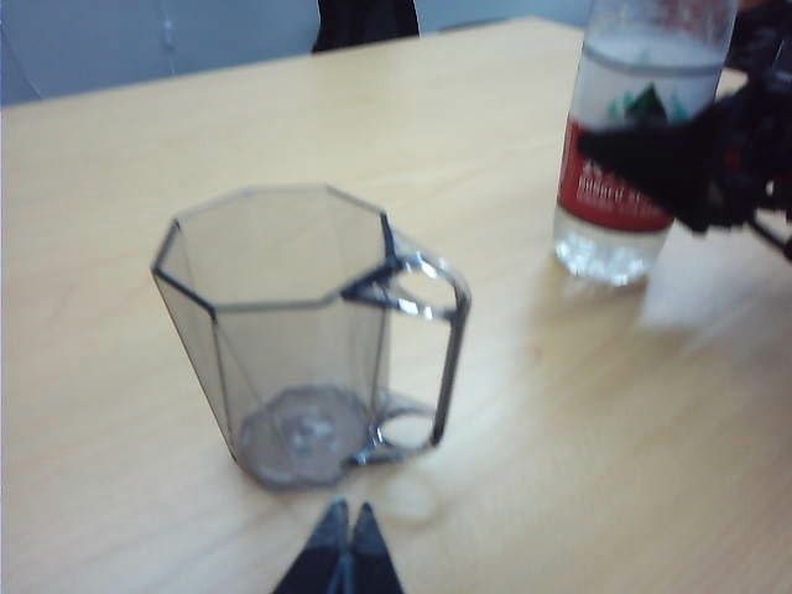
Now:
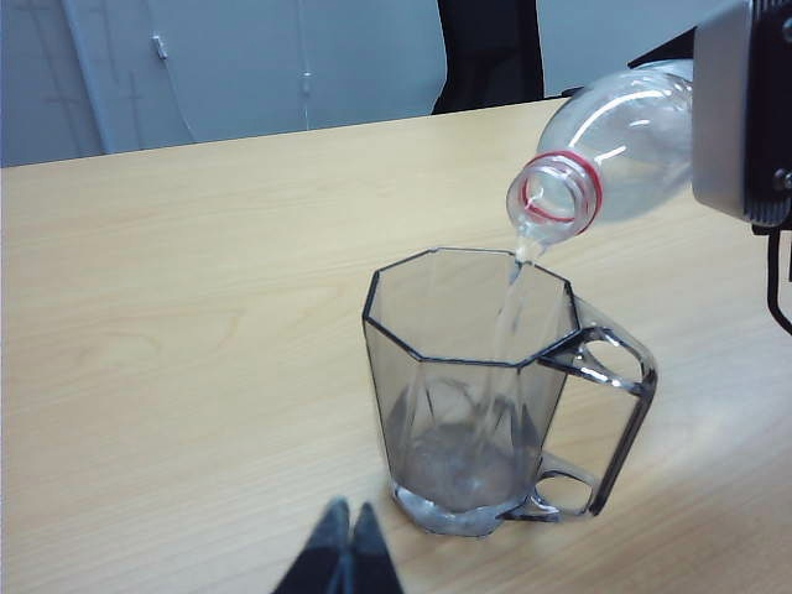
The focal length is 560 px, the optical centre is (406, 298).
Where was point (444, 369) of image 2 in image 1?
[244, 319]
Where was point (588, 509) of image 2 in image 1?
[429, 441]
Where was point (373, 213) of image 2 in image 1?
[227, 167]
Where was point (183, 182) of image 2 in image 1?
[7, 148]
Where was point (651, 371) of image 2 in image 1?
[463, 299]
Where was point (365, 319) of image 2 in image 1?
[156, 274]
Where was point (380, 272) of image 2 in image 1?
[181, 222]
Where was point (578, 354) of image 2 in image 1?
[386, 287]
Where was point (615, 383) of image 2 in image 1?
[428, 314]
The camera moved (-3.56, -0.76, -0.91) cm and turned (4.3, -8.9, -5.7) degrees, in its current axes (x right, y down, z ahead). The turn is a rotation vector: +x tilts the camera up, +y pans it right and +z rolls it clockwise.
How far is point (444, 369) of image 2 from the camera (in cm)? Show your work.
In image 1: (244, 319)
Lens distortion: small
Without the rotation = (244, 319) rotated by (-4.3, 8.9, 5.7) degrees = (331, 348)
Shift in x = 331 − 444 = -113 px
Pixels from centre = 331 − 406 = -75 px
Depth = (focal length × move right − pixels from centre × move ahead) / shift = (560 × (-3.56) − (-75) × (-0.91)) / (-113) = (-1993.6 − 68.25) / (-113) = -2061.85 / (-113) = 18.2 cm
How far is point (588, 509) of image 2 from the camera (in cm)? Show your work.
In image 1: (429, 441)
Lens distortion: small
Without the rotation = (429, 441) rotated by (-4.3, 8.9, 5.7) degrees = (502, 496)
Shift in x = 502 − 588 = -86 px
Pixels from centre = 502 − 406 = 96 px
Depth = (focal length × move right − pixels from centre × move ahead) / shift = (560 × (-3.56) − 96 × (-0.91)) / (-86) = (-1993.6 − (-87.36)) / (-86) = -1906.24 / (-86) = 22.2 cm
